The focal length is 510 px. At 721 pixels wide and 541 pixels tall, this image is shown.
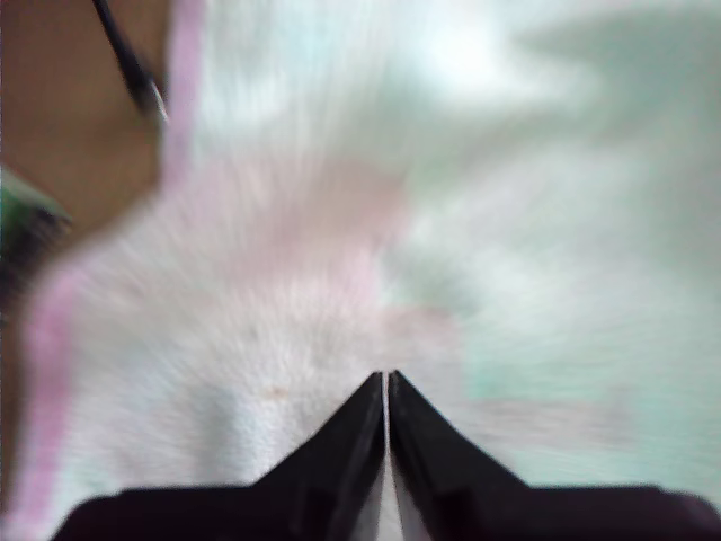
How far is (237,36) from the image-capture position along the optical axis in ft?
0.636

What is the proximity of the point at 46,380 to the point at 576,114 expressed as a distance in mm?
209

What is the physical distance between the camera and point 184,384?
0.179 metres

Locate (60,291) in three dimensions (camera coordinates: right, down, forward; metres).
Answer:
(-0.114, 0.005, 0.190)

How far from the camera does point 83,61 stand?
20.2 cm

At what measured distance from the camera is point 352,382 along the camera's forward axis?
0.171m

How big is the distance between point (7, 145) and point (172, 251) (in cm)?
8.6

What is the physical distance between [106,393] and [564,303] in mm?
161

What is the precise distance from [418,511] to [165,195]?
149 millimetres

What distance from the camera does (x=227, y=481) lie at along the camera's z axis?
0.172m

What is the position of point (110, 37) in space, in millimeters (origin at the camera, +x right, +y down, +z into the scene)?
(-102, -94, 202)

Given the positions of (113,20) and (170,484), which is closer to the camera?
(170,484)

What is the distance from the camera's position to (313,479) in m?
0.081

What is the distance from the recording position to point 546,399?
0.533 feet

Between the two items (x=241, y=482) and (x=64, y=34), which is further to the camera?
(x=64, y=34)

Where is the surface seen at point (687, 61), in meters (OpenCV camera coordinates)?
(0.106, -0.072, 0.170)

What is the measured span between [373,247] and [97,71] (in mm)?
131

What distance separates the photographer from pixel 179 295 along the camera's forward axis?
18.3 cm

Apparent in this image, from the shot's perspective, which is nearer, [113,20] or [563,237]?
[563,237]

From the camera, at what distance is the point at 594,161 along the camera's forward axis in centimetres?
17.0

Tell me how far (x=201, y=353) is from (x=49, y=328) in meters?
0.060
